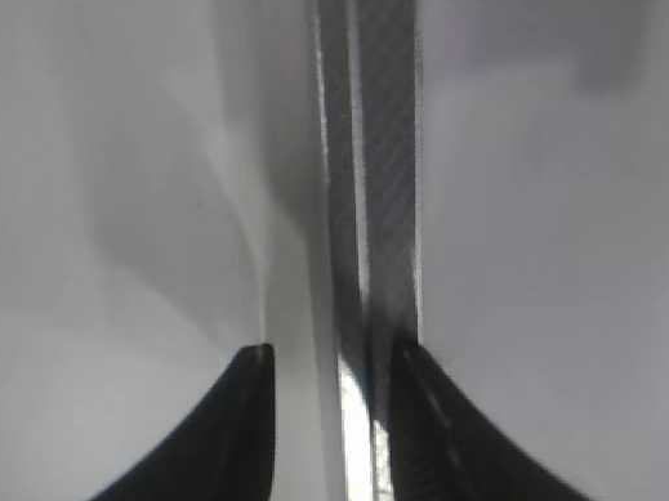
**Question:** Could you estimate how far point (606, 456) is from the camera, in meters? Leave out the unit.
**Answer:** 0.143

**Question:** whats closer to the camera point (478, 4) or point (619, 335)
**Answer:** point (478, 4)

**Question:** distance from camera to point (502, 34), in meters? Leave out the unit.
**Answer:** 0.107

